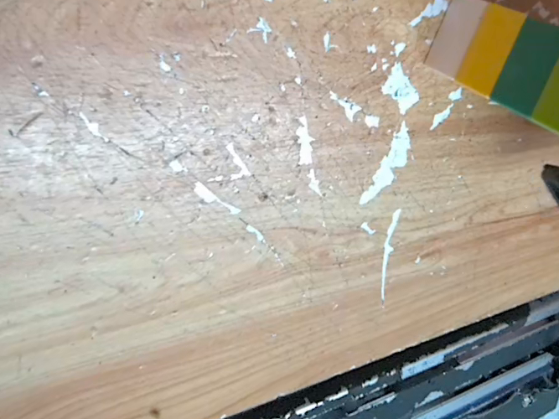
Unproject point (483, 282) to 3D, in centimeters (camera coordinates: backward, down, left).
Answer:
(-33.1, 3.9, -12.1)

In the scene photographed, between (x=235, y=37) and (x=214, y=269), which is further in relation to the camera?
(x=214, y=269)

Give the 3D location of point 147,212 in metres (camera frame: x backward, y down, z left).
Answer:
(-0.204, 0.000, 0.045)

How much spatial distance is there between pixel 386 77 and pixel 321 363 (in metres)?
0.14

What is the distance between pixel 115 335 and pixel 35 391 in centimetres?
3.1

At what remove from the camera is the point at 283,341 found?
0.887 feet

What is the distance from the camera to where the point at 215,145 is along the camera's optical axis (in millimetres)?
203

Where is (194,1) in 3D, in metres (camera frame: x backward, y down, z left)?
(-0.175, -0.062, 0.026)

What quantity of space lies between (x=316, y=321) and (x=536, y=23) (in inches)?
6.18

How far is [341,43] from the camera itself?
0.21 metres

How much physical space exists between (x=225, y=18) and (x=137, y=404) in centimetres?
15.1

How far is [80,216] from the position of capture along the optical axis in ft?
0.63

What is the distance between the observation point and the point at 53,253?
0.20 m

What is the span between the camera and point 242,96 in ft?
0.65

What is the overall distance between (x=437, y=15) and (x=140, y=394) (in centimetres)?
18.8

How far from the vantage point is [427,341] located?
0.34 meters

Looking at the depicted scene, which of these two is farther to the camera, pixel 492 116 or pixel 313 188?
pixel 492 116

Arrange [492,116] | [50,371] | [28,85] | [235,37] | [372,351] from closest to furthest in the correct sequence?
[28,85] → [235,37] → [50,371] → [492,116] → [372,351]

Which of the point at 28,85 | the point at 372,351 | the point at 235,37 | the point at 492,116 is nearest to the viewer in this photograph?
the point at 28,85

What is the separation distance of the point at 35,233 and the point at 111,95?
0.159 feet

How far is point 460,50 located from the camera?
216 mm

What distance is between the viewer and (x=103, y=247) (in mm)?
203

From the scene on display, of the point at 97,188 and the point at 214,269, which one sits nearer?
the point at 97,188
